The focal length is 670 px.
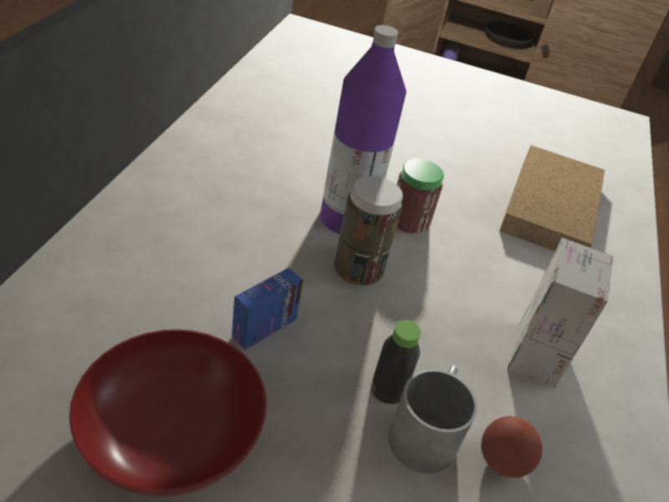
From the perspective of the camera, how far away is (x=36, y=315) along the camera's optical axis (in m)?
0.824

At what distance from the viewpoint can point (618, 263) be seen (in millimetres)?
1073

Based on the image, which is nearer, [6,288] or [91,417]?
[91,417]

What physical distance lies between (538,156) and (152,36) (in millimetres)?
692

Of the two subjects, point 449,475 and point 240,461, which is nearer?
point 240,461

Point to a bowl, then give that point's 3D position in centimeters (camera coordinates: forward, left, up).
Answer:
[167,412], at (74.6, 18.7, -18.1)

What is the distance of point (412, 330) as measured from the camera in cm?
74.8

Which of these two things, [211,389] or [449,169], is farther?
[449,169]

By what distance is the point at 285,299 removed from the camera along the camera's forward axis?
82.8 centimetres

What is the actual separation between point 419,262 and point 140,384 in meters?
0.447

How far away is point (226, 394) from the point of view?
2.502 ft

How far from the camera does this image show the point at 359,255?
90.3 centimetres

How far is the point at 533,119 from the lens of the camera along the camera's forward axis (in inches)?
54.56

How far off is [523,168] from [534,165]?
0.028 metres

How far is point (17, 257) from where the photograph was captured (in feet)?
2.834

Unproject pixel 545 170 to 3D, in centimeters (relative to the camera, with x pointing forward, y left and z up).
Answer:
(117.5, -37.2, 14.2)

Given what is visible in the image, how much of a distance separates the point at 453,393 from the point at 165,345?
334mm

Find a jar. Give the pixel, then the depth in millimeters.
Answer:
[368,230], 872 millimeters

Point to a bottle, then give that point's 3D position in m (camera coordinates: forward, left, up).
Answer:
[364, 124], at (0.891, -0.040, 0.169)

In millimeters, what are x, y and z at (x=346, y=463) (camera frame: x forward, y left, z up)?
(737, -13, -235)
